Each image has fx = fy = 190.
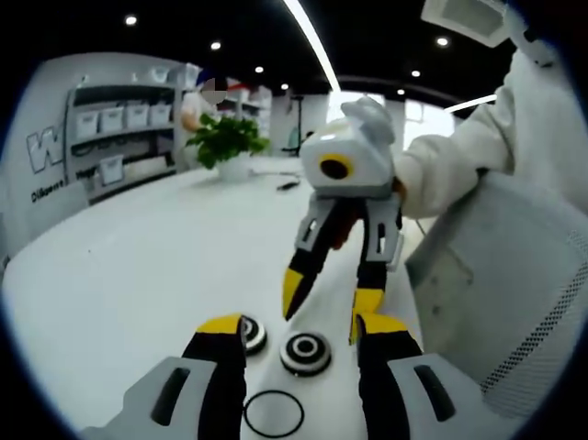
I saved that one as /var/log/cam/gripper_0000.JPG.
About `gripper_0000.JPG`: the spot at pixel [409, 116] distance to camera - 3.906 metres
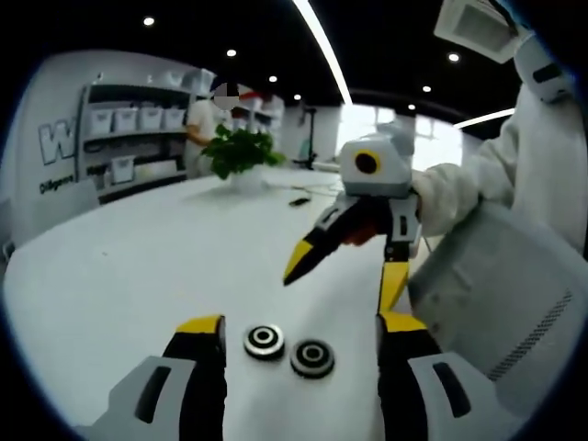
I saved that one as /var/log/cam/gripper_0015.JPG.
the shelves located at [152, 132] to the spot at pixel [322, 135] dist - 4.021 metres
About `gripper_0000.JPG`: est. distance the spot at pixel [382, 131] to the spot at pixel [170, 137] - 3.042 metres
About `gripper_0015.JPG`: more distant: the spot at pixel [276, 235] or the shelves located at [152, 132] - the shelves located at [152, 132]
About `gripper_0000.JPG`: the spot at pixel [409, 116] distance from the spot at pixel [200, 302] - 5.586 metres
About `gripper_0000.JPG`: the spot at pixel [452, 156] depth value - 0.189 metres
